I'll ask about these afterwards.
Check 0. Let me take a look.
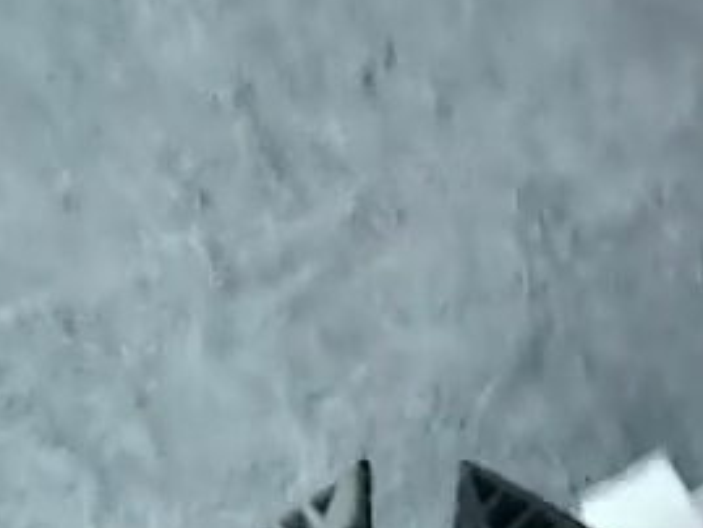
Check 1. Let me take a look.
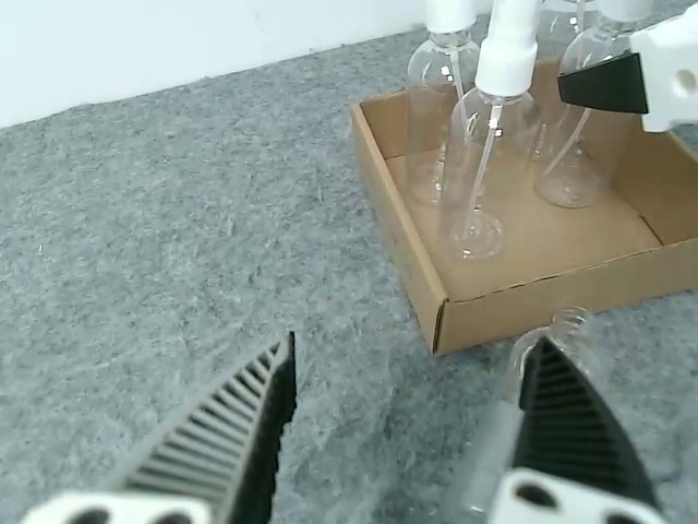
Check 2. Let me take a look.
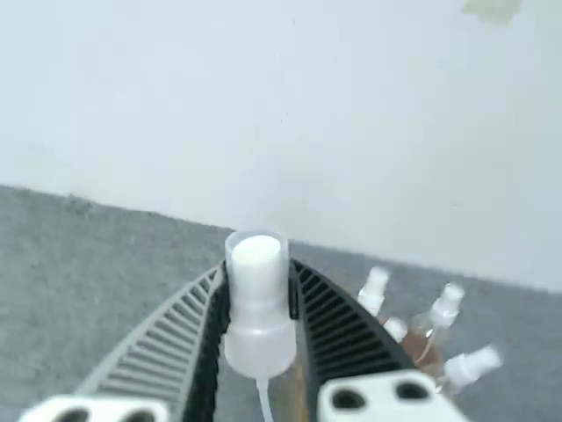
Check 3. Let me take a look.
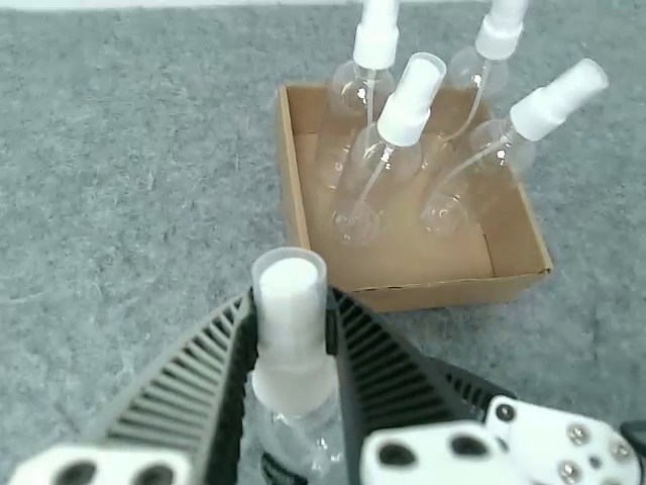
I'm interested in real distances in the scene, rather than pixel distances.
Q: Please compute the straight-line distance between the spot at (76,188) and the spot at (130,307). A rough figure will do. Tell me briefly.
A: About 108 mm, straight-line.
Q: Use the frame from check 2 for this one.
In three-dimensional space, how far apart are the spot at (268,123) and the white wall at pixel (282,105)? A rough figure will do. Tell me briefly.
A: 29 mm
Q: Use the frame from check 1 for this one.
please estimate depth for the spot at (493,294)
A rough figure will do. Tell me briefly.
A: Roughly 241 mm.
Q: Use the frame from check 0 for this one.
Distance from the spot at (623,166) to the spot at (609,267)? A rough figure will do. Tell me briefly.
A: Somewhere around 24 mm.
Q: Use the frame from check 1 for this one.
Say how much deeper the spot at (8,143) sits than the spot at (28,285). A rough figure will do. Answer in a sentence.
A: The spot at (8,143) is farther by 101 mm.
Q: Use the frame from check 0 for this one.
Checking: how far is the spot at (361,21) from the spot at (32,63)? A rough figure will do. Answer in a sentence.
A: My estimate is 82 mm.
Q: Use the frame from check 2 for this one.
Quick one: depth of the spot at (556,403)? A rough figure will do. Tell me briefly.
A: Close to 449 mm.
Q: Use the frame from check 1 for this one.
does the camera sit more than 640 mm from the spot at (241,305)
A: no
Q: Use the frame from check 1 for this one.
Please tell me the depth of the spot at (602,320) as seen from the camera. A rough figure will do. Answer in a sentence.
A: The depth is 272 mm.
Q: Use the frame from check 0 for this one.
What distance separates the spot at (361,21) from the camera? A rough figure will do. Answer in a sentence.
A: It's about 282 mm away.
